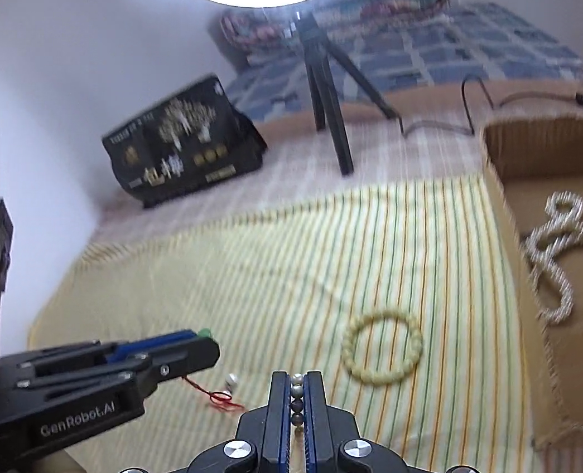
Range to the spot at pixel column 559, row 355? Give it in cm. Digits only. 15.9
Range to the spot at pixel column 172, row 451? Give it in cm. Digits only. 22.6
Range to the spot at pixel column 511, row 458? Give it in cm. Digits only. 13.7
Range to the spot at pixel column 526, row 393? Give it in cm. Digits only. 16.0
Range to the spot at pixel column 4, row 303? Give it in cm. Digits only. 40.5
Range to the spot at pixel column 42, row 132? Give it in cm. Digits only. 50.1
